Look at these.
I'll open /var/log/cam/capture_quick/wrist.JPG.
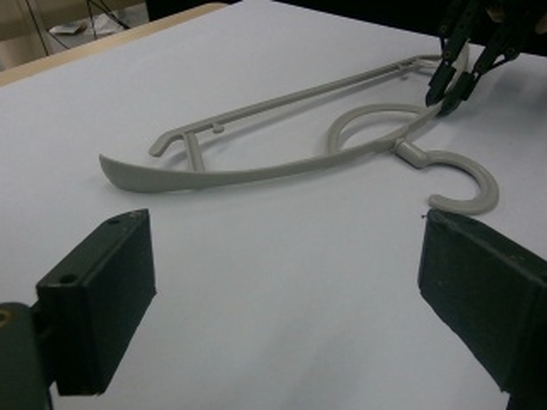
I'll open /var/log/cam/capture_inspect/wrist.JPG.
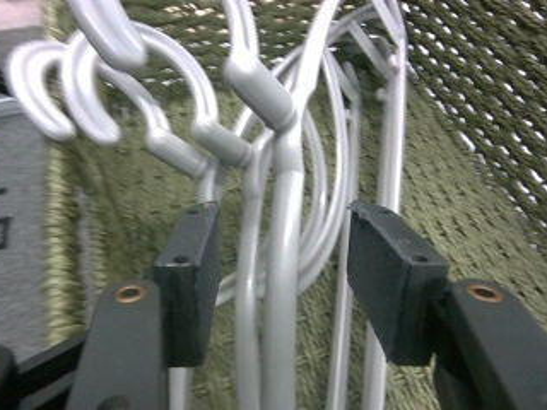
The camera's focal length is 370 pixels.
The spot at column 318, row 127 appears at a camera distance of 27.6 centimeters.
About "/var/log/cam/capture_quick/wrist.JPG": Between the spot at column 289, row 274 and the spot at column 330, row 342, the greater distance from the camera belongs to the spot at column 289, row 274.
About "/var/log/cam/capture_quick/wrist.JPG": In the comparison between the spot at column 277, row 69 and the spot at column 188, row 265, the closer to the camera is the spot at column 188, row 265.
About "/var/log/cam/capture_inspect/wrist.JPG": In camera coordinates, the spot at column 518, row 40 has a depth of 22.0 centimeters.
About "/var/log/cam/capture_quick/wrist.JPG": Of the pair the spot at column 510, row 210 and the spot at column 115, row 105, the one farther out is the spot at column 115, row 105.
